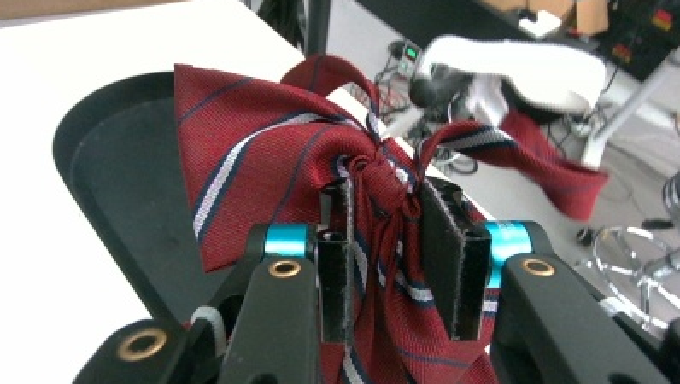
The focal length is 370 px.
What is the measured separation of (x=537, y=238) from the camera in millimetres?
80

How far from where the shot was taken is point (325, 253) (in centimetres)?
8.2

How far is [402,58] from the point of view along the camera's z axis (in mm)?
1709

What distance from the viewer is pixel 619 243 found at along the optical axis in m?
1.244

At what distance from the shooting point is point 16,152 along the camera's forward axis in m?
0.277

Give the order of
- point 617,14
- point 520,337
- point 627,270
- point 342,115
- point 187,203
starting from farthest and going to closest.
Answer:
point 617,14
point 627,270
point 187,203
point 342,115
point 520,337

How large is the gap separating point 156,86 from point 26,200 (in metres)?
0.130

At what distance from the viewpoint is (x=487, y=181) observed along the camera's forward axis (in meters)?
1.352

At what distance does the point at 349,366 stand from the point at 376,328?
0.014 meters

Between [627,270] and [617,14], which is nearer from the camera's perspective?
[627,270]

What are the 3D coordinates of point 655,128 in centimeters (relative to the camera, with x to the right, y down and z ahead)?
(160.1, -32.1, 184.0)

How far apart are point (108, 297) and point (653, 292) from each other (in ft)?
4.827

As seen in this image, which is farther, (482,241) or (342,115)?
(342,115)

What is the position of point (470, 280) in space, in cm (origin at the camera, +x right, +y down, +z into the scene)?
(2.8, 1.9, 7.9)

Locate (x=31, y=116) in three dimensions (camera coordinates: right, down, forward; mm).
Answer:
(-247, -60, 302)

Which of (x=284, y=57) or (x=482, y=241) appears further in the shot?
(x=284, y=57)

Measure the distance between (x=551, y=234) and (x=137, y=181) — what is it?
1308mm

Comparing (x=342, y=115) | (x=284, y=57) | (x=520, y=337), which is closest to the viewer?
(x=520, y=337)

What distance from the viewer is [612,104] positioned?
6.084 feet

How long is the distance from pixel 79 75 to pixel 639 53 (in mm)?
2739

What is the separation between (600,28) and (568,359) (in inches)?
106.16

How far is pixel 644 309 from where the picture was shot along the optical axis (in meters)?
1.069

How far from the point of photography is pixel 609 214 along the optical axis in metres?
1.359
